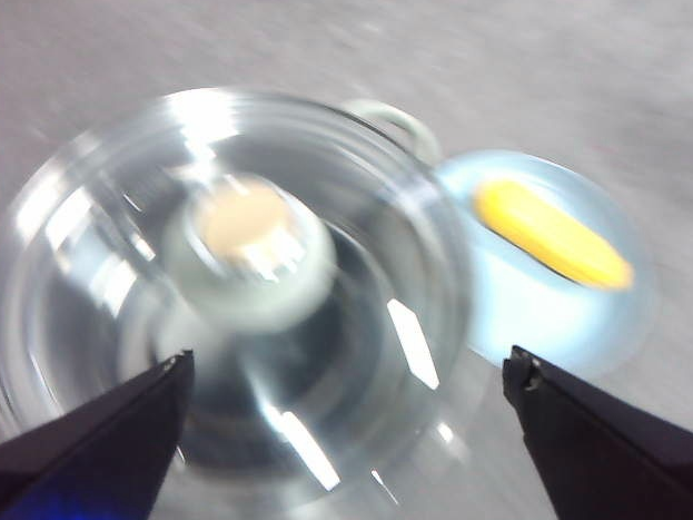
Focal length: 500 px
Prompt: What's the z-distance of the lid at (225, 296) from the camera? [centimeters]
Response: 22.9

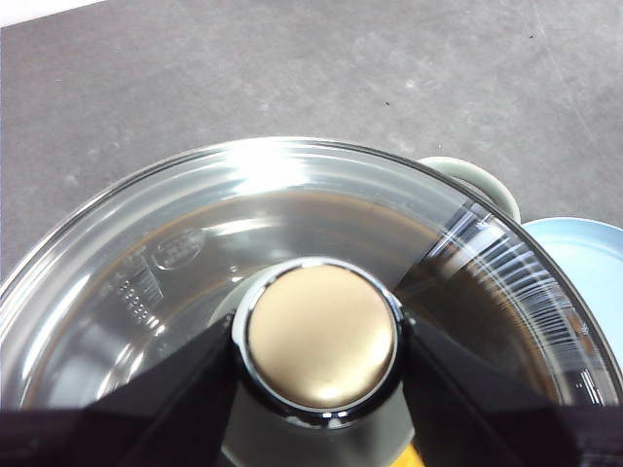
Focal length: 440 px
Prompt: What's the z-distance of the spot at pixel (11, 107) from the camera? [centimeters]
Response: 40.1

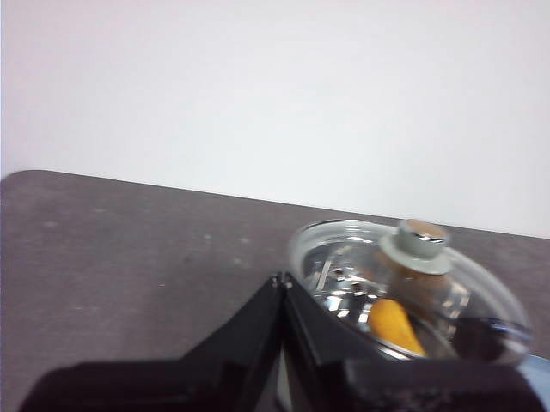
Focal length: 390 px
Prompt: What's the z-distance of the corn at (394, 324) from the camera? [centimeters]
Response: 40.3

